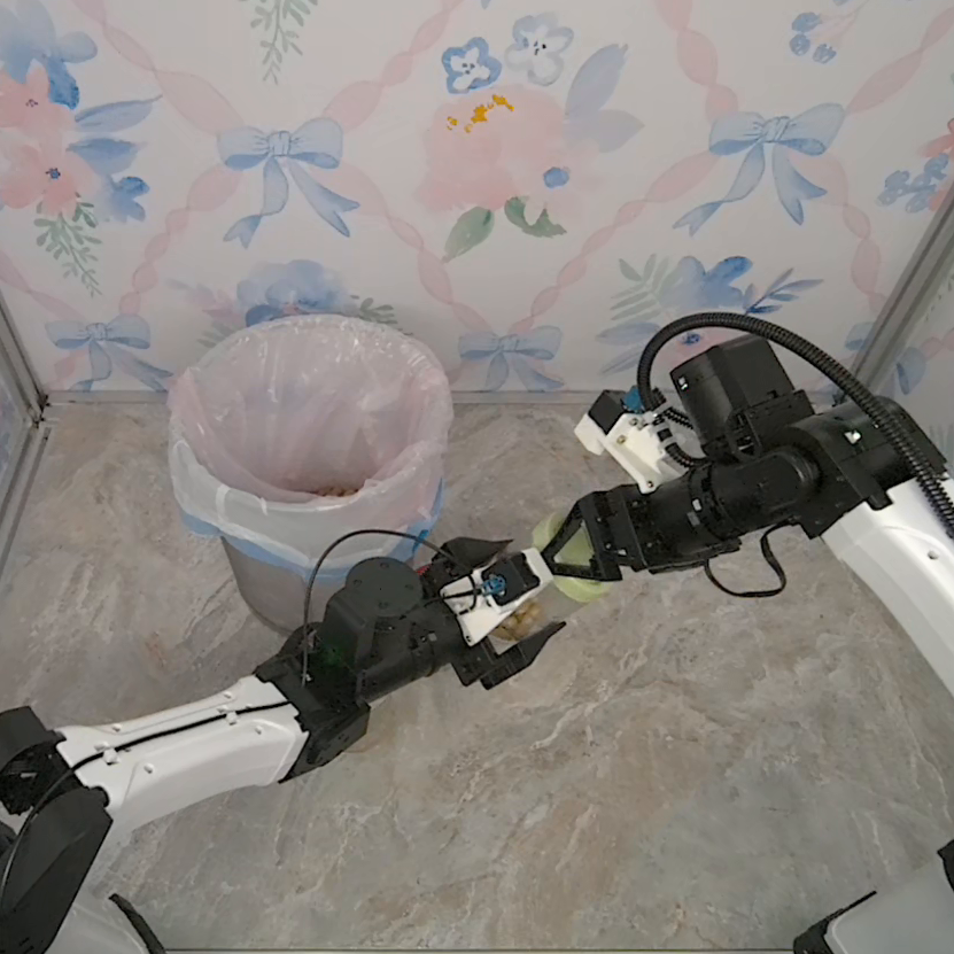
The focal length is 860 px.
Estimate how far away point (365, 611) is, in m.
0.61
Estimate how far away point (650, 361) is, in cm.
63.9
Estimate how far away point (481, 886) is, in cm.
82.6
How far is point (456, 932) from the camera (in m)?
0.80
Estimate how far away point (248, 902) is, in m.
0.82
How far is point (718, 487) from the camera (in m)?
0.60
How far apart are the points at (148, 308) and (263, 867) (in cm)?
71.5
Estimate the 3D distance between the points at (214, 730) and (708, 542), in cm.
36.8
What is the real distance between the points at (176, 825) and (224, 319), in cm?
64.2
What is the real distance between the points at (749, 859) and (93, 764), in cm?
66.6
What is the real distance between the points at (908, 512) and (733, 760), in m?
0.51
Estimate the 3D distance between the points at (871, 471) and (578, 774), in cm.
51.8
